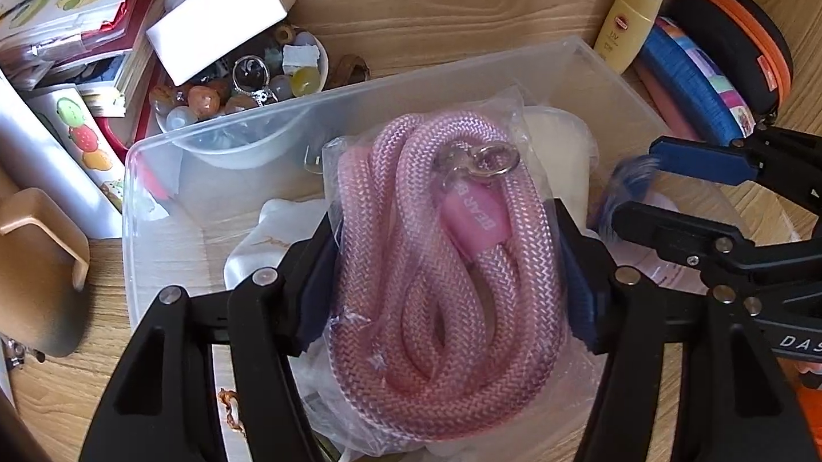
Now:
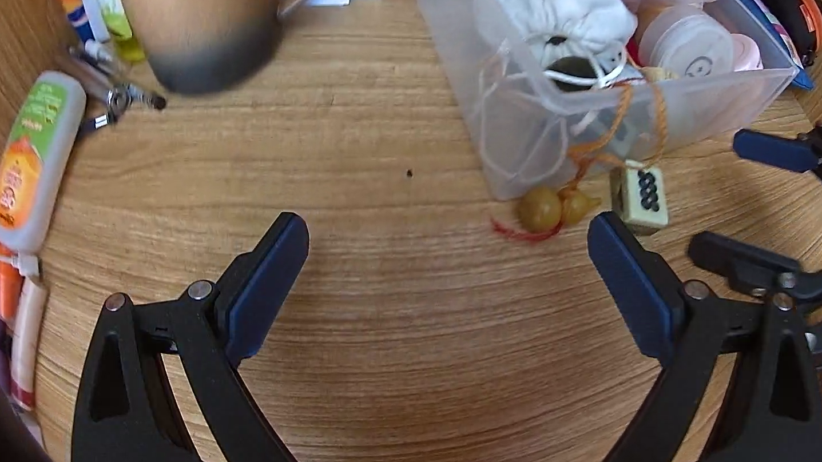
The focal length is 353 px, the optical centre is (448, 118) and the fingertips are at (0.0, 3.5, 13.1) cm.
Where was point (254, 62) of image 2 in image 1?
[81, 327]
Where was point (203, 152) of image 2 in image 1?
[80, 409]
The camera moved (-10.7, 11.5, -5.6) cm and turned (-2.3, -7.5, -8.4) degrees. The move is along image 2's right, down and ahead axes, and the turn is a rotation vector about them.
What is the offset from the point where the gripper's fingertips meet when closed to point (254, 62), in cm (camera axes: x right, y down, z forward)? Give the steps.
Match in image 1: (81, 327)
Lens distortion: too large to triangulate
Depth by eye ≈ 16.4 cm
Right of the camera ≈ -10.2 cm
Down from the camera ≈ -2.9 cm
Offset = (right, down, depth) - fingertips = (-10.2, -2.9, 16.4) - (0.0, 3.5, 13.1) = (-10.2, -6.4, 3.3) cm
Is that point where the fingertips would close? no
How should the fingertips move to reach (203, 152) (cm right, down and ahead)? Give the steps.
Match in image 1: (80, 409)
Lens distortion: too large to triangulate
Depth by eye ≈ 13.7 cm
Right of the camera ≈ -11.6 cm
Down from the camera ≈ 1.6 cm
Offset = (right, down, depth) - fingertips = (-11.6, 1.6, 13.7) - (0.0, 3.5, 13.1) = (-11.6, -1.9, 0.6) cm
Is that point where the fingertips would close? no
